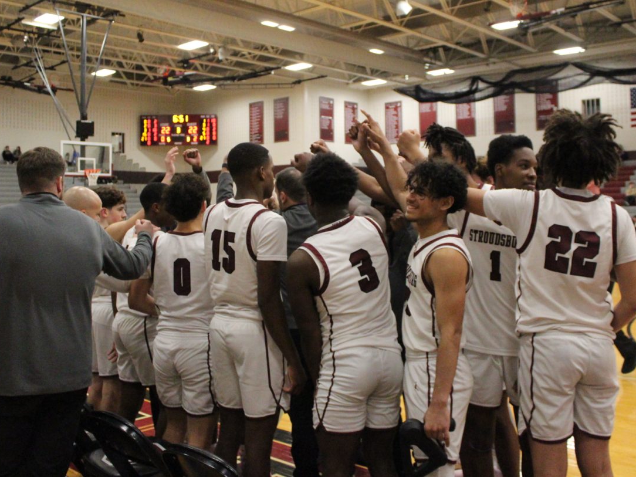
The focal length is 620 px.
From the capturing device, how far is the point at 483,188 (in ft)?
10.1

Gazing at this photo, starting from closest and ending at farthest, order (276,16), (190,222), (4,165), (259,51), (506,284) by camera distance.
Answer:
1. (506,284)
2. (190,222)
3. (276,16)
4. (259,51)
5. (4,165)

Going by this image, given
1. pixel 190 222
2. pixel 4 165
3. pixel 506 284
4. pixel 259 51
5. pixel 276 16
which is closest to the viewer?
pixel 506 284

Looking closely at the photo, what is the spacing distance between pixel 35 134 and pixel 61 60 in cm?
378

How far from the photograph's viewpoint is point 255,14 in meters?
13.3

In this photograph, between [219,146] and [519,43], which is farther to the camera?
[219,146]

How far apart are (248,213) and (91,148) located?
15.7m

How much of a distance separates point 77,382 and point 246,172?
1163 mm

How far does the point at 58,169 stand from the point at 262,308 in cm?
104

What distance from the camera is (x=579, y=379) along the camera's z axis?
229 cm

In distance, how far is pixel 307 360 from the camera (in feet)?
8.47

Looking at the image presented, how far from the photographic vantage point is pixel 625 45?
54.8ft

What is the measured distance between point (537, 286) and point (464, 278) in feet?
1.05

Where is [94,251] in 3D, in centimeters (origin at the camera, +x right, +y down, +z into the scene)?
(-94, 5, 258)

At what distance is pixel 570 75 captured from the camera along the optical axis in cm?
1362

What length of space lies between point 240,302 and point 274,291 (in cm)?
21

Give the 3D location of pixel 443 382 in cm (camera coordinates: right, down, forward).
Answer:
(45, 51, 220)

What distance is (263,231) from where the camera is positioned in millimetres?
2672

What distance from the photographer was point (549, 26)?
14104 millimetres

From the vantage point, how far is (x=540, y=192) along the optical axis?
7.82 feet

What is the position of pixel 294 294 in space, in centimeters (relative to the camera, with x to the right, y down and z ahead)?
(-9, 22, 245)

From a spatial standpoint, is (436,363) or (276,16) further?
(276,16)

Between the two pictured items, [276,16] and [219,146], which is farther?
[219,146]
